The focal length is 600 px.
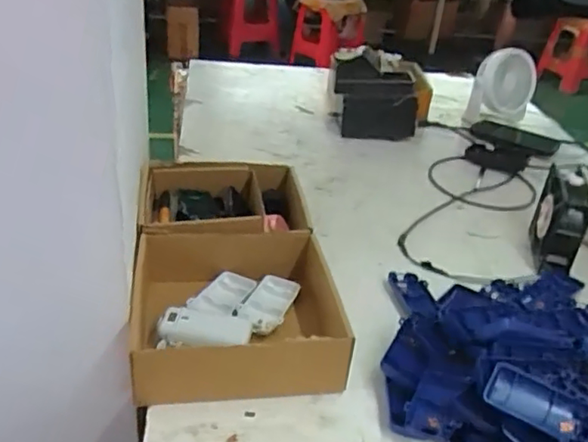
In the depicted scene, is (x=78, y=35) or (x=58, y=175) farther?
(x=58, y=175)

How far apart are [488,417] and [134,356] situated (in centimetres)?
31.5

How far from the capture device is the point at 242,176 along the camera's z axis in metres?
0.840

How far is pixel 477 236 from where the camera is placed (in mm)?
896

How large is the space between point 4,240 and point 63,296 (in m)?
0.076

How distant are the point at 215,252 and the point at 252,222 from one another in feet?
0.187

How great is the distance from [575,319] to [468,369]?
170mm

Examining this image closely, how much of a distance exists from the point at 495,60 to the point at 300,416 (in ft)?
3.186

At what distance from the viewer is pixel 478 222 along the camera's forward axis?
3.049ft

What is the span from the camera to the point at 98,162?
0.505 metres

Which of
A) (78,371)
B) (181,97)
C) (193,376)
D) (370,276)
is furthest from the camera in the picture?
(181,97)

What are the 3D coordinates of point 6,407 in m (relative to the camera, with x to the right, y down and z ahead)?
(-0.290, 0.188, 0.609)

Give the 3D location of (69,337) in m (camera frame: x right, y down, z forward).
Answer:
(-0.224, 0.117, 0.603)

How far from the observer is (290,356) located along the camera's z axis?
56.3 cm

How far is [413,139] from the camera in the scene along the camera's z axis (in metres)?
1.175

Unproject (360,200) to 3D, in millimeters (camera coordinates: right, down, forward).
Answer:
(105, -31, 944)

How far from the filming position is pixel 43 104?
47.2cm

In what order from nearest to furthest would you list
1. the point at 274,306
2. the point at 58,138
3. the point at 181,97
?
the point at 58,138
the point at 274,306
the point at 181,97

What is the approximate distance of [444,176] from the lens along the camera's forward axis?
3.517 feet

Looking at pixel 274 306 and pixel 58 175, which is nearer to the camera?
pixel 58 175

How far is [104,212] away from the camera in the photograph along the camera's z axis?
54.4 centimetres

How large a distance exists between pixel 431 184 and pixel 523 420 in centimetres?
55.4

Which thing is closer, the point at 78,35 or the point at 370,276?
the point at 78,35
